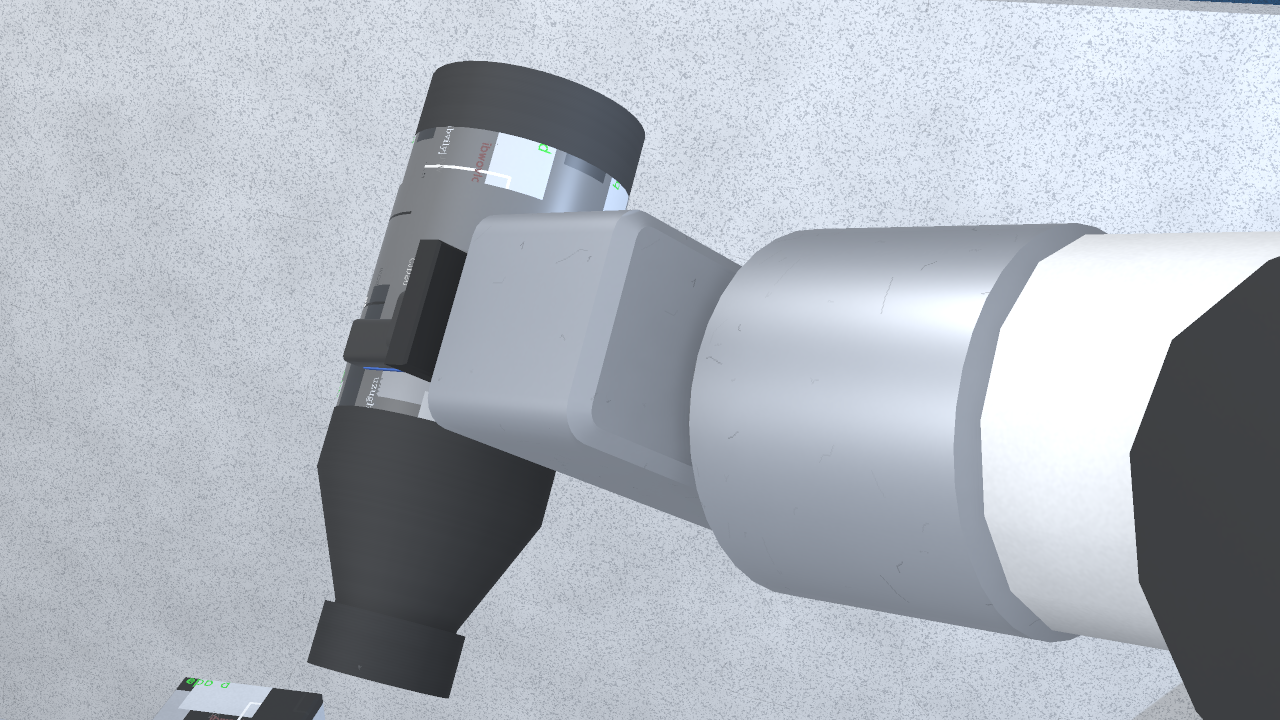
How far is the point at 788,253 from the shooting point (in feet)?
0.871

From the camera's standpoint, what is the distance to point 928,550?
0.769ft

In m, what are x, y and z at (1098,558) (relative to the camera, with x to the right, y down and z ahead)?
(0.060, 0.026, 0.217)

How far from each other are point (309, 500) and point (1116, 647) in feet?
1.578

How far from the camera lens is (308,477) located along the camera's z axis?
100.6cm

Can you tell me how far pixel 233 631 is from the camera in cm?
108.0

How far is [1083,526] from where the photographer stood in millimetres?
216

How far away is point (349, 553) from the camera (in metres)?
0.331

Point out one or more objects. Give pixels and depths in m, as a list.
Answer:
- bottle (383, 442): 0.326 m

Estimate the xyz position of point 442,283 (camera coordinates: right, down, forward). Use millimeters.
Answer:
(-33, -13, 279)

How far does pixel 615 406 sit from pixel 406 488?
0.274 feet

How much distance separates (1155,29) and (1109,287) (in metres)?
0.567

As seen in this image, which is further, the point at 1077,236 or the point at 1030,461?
the point at 1077,236

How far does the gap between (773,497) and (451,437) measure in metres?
0.094

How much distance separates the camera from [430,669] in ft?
1.083

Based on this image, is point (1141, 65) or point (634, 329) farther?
point (1141, 65)

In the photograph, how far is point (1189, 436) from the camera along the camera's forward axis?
0.195 meters

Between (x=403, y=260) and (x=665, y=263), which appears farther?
(x=403, y=260)
